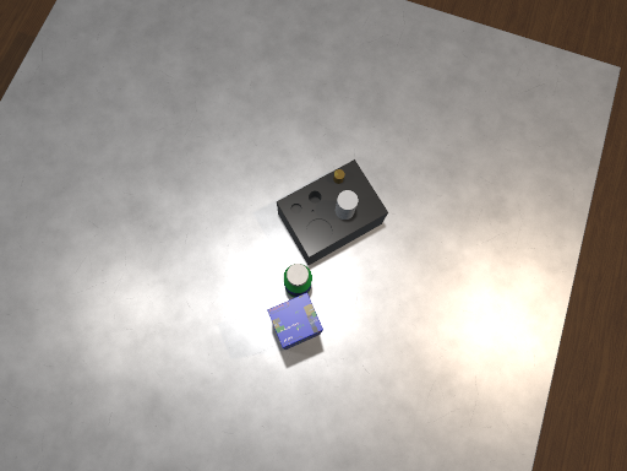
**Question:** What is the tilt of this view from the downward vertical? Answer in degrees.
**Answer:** ~14 degrees.

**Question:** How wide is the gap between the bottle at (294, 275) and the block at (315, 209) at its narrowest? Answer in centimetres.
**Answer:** ~1.3 cm.

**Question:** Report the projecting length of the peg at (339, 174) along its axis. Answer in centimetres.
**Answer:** ~2.0 cm.

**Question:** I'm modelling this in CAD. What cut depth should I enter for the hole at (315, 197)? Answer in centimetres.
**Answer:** ~2.9 cm.

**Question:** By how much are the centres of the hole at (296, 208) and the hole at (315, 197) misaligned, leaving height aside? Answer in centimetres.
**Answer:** ~3.4 cm.

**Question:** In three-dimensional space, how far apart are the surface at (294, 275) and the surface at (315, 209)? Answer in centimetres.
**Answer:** ~11.5 cm.

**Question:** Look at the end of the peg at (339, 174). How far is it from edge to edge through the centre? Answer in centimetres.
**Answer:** ~1.6 cm.

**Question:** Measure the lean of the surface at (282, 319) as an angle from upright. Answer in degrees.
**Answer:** ~90 degrees.

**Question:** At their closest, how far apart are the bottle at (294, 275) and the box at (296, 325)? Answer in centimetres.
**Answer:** ~1.1 cm.

